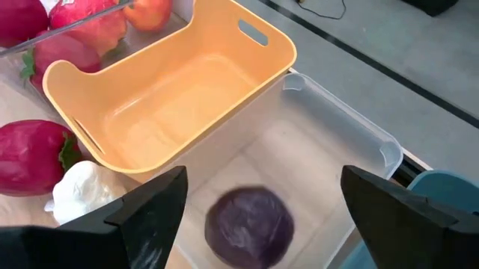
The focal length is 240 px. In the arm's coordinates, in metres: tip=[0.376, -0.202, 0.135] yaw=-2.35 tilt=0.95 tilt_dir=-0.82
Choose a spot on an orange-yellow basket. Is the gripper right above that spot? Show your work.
Orange-yellow basket: pixel (171, 97)
Going straight down, the gripper lands at: (248, 236)
Gap right in the image ≈ -0.092 m
Gap up in the image ≈ 0.157 m
Image right, in the arm's axes = (cos(yaw), sin(yaw)) = (cos(-2.35), sin(-2.35)) = (-0.703, -0.711)
Image up, in the arm's axes = (-sin(yaw), cos(yaw)) = (0.711, -0.703)
Move = gap right · image right + gap up · image up = -0.092 · (-0.703, -0.711) + 0.157 · (0.711, -0.703) = (0.176, -0.045) m
New position = tip + move = (0.376, -0.202) + (0.176, -0.045) = (0.552, -0.247) m
Length of the move = √(0.176² + (-0.045)²) = 0.182 m
Lined up (within 0.02 m)? 0.182 ≥ 0.02, so no
